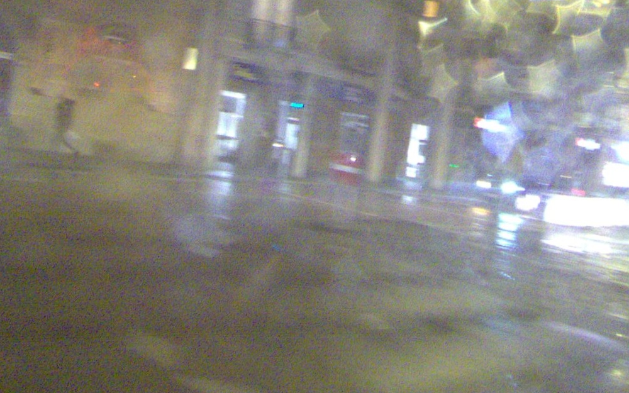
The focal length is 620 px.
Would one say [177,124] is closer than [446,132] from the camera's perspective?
Yes

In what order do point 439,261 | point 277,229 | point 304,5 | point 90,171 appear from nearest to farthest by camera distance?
point 439,261, point 277,229, point 90,171, point 304,5

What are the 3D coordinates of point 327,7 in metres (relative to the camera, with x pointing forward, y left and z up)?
(23.61, -0.51, 7.07)

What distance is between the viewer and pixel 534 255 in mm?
10664

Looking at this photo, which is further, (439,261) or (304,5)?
(304,5)

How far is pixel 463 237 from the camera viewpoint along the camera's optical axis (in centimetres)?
1155

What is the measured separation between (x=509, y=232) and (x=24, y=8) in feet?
48.6

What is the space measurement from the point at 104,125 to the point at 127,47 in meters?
2.53

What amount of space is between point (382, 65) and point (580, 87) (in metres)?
12.2

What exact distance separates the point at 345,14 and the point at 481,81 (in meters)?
12.9

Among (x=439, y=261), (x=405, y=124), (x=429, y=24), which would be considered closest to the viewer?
(x=439, y=261)

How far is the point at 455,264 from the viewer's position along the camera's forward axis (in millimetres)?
8853

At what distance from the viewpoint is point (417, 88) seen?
96.7 ft

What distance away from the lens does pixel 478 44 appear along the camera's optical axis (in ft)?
111

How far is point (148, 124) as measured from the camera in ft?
67.3

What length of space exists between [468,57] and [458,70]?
3.18 feet

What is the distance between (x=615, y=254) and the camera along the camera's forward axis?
12.2 meters

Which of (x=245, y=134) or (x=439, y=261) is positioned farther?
(x=245, y=134)

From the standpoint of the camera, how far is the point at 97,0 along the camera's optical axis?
19070 millimetres

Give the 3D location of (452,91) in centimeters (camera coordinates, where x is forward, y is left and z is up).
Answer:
(2783, -634, 463)

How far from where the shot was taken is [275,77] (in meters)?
23.3

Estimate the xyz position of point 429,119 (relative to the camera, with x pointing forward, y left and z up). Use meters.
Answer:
(32.30, -6.10, 3.93)

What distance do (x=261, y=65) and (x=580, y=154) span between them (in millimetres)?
28229
